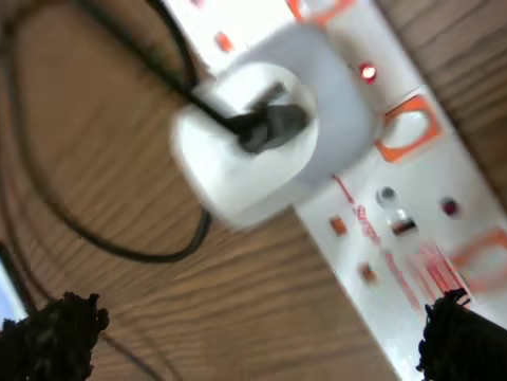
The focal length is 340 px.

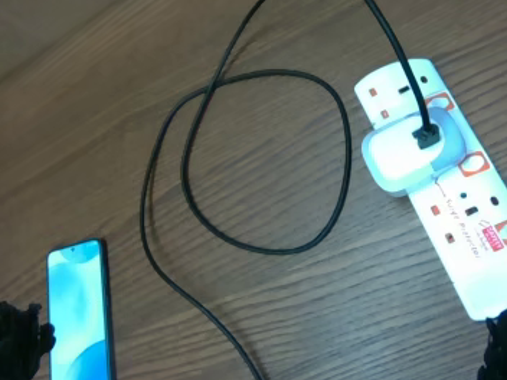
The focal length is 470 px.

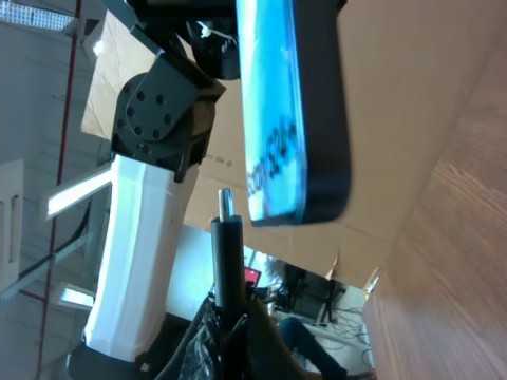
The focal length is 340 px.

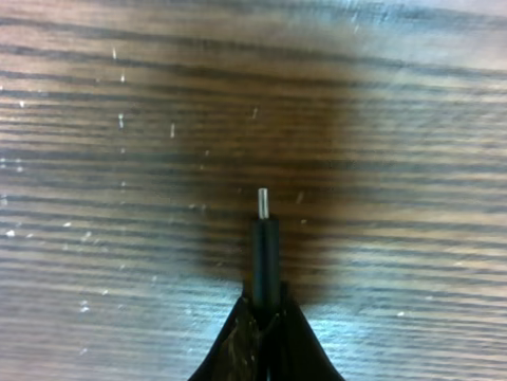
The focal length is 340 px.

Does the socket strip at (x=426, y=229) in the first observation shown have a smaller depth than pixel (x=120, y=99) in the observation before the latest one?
yes
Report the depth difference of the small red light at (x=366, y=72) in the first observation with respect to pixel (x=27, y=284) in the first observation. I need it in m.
approximately -0.210 m
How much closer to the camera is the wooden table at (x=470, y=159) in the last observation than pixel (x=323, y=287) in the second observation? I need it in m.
0.314 m
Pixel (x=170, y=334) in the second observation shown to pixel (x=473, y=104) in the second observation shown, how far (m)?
approximately 0.335 m
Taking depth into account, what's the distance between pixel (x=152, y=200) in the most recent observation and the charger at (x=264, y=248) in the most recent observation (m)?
approximately 0.032 m
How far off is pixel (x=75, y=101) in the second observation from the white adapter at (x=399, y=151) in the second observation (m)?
approximately 0.397 m
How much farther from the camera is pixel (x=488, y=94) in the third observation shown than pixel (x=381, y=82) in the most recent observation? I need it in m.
0.560 m
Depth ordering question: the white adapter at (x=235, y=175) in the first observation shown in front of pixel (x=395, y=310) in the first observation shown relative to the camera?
yes
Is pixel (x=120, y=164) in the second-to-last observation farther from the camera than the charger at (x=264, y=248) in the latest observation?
yes
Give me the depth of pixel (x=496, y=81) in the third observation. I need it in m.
approximately 0.626 m
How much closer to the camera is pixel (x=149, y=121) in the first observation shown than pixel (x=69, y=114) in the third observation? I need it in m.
3.029 m
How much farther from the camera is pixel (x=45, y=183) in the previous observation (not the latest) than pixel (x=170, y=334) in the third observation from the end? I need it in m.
2.958 m
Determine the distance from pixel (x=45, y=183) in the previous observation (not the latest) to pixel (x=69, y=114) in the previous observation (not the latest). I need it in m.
approximately 0.766 m
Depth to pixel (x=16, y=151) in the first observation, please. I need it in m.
approximately 0.273 m
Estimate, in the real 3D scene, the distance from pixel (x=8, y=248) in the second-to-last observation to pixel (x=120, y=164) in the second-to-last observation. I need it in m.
approximately 2.605 m
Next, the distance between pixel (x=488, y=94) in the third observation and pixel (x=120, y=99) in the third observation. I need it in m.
approximately 0.667 m
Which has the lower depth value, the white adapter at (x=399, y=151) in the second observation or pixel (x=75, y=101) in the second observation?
the white adapter at (x=399, y=151) in the second observation
